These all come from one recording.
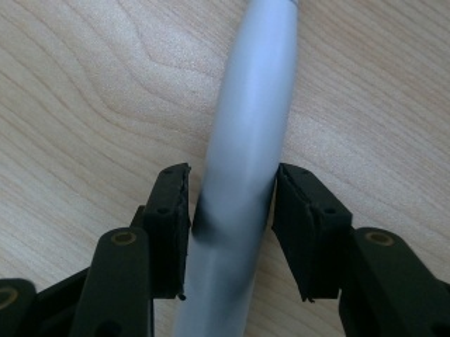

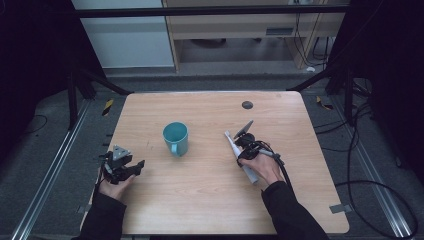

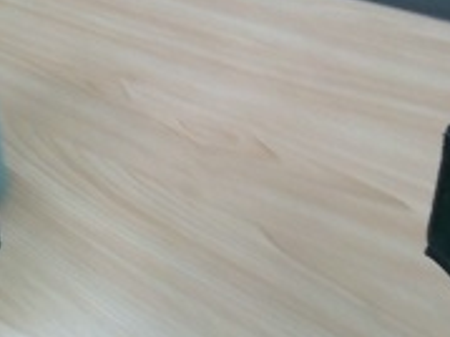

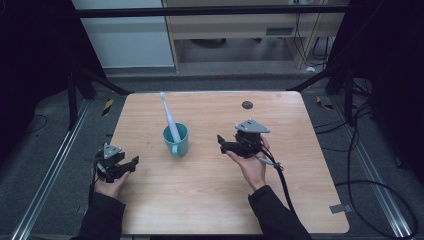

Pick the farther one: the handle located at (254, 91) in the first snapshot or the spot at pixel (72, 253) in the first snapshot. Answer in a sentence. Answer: The more distant is the spot at pixel (72, 253) in the first snapshot.
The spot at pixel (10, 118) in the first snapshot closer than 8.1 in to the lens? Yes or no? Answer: yes
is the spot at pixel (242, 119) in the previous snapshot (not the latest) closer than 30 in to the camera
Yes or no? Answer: yes
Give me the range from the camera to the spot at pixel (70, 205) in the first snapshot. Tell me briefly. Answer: Close to 4.7 in.
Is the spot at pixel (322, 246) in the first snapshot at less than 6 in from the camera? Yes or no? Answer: yes
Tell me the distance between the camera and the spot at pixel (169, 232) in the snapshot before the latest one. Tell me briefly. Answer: Estimated at 10.7 in.
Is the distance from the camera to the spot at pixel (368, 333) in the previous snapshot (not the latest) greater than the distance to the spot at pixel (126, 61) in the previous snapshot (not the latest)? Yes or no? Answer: no
